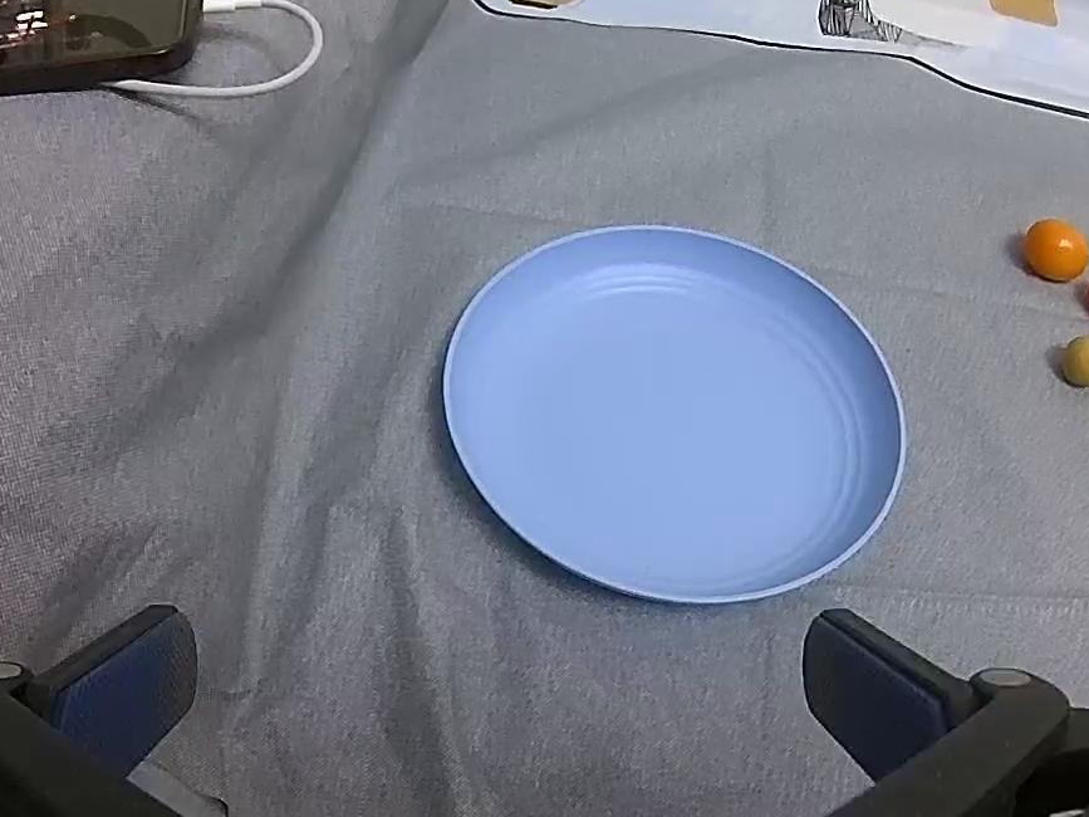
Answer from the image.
Taking the grey cloth located at (54, 363) as reference, does the blue plate located at (668, 409) lie to the right or left of it in the picture? -> right
Does moving the blue plate located at (668, 409) to where the grey cloth located at (54, 363) is mean moving it farther from the camera or closer to the camera? -> closer
The gripper's maximum opening is 320 millimeters. Is the blue plate located at (668, 409) too wide to go between the fingers? (Y/N) -> N
